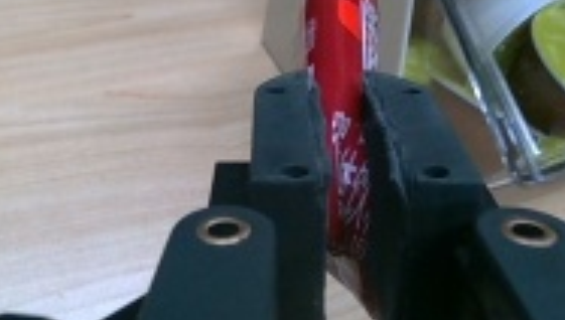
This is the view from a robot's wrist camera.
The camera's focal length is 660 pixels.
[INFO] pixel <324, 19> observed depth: 11 centimetres.
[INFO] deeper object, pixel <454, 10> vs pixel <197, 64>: Pixel <197, 64>.
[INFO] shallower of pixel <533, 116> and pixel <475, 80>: Pixel <475, 80>.
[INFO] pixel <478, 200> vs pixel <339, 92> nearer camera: Pixel <478, 200>.
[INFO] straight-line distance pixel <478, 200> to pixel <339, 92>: 3 centimetres.
